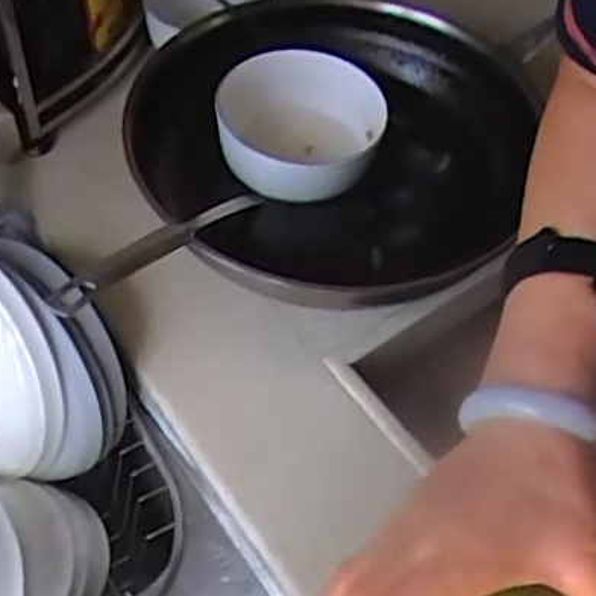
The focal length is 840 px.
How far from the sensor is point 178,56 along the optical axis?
667 millimetres

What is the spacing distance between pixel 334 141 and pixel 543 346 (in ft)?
1.132

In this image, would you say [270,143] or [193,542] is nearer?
[193,542]

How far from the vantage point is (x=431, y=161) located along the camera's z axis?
2.321ft

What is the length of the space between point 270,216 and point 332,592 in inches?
13.08

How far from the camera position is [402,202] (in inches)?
26.85

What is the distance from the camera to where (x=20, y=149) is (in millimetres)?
705

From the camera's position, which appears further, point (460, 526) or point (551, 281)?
point (551, 281)

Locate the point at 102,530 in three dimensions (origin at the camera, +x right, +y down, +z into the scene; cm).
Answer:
(-14.8, 17.5, 64.9)

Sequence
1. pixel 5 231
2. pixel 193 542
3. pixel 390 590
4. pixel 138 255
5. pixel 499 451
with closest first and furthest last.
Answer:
pixel 390 590 < pixel 499 451 < pixel 138 255 < pixel 193 542 < pixel 5 231

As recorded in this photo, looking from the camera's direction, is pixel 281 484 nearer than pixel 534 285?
No

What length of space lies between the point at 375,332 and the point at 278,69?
23.4cm

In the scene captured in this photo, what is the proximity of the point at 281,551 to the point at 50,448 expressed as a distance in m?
0.174

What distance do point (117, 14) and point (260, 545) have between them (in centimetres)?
47.3

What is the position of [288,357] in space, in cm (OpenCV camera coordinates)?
(-0.7, 4.4, 63.0)

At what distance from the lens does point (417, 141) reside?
2.368 feet

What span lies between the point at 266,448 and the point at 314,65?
0.314 m

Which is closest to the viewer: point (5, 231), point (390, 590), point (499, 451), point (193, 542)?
point (390, 590)

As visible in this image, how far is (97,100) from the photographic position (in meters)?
0.747

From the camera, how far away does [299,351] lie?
2.078 feet

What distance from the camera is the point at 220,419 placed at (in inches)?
23.65

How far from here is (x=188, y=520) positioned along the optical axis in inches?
22.52

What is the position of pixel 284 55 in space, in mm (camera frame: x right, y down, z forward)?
(-11, -201, 687)
